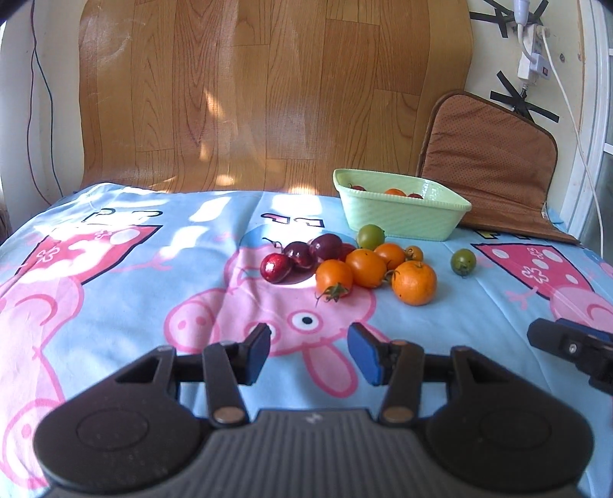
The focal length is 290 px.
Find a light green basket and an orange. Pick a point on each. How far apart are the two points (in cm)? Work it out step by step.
Light green basket: at (428, 218), depth ≈ 31.3 cm
Orange: at (413, 279), depth ≈ 20.9 cm
Gap across the image ≈ 8.7 cm
Depth gap = 31.3 − 20.9 = 10.4 cm
Total distance = √(gap across the image² + depth gap²) = √(8.7² + 10.4²) = 13.6 cm
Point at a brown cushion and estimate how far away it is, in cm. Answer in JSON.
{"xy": [479, 149], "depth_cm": 45.5}
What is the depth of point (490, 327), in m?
0.196
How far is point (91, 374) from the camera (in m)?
0.127
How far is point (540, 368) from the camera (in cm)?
15.5
